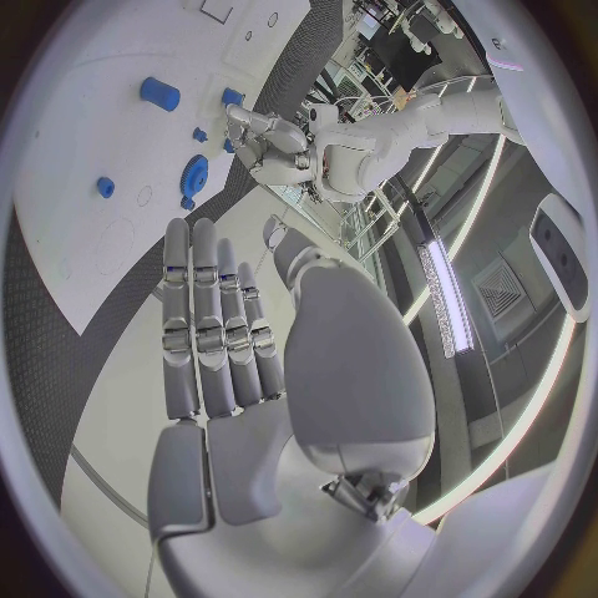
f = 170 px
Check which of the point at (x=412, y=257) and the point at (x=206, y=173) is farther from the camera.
That would be the point at (x=412, y=257).
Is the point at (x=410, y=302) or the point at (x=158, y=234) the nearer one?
Closer: the point at (x=158, y=234)
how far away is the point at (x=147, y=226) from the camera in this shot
Roughly 18.7 centimetres.
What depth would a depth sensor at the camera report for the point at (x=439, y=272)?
49.8 centimetres.
